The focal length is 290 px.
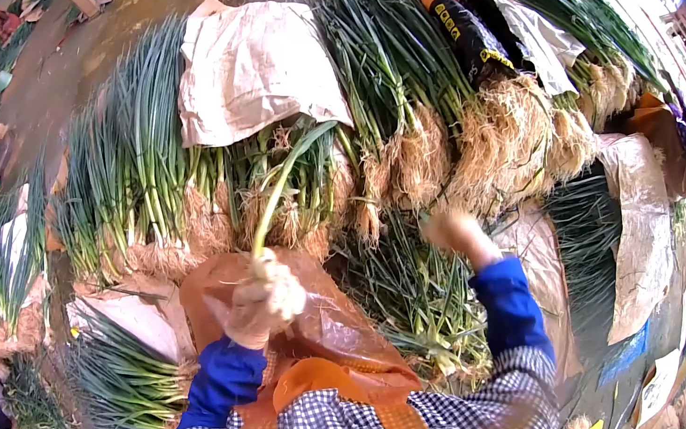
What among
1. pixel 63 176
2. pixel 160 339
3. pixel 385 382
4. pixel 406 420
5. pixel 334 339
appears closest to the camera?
pixel 406 420

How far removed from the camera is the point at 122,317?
759 mm

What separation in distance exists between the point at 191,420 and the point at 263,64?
0.694m

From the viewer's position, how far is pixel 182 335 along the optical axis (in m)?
0.797

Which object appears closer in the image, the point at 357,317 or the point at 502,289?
the point at 502,289

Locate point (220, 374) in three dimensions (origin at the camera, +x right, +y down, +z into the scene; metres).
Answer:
(-0.167, 0.226, 0.333)

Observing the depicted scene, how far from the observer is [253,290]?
317 mm

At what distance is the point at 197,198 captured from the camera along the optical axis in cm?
57.3

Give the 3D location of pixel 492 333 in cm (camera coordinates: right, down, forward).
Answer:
(25.9, 19.2, 41.1)

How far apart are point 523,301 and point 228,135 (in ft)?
2.067

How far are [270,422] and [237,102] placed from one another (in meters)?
0.587

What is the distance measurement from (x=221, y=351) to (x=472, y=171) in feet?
1.879

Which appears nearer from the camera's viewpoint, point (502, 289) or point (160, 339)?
point (502, 289)

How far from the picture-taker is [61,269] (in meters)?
0.883

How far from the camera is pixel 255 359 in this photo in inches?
14.41

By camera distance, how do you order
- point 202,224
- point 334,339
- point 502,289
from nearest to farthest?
point 502,289 → point 334,339 → point 202,224

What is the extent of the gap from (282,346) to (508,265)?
457 millimetres

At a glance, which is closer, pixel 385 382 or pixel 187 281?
pixel 385 382

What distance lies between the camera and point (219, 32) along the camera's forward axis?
63.2cm

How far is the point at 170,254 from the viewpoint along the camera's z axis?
0.545 m

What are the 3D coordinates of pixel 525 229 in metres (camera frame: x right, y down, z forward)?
(0.637, 0.038, 0.854)

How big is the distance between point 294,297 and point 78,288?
3.222ft

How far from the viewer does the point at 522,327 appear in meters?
0.363
